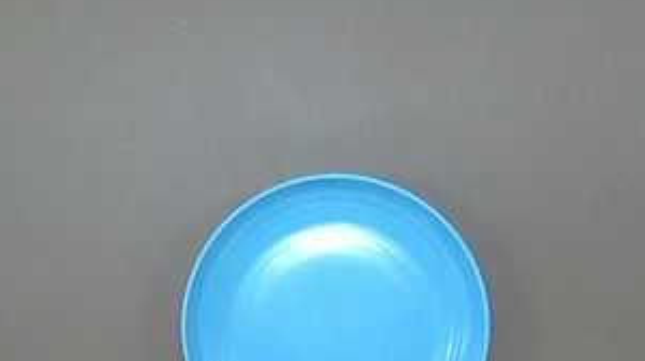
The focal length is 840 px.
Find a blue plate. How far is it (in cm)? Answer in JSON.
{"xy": [336, 325], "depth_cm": 55.1}
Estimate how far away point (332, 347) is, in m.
0.552
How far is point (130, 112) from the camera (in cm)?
54.8
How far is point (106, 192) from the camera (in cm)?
55.1
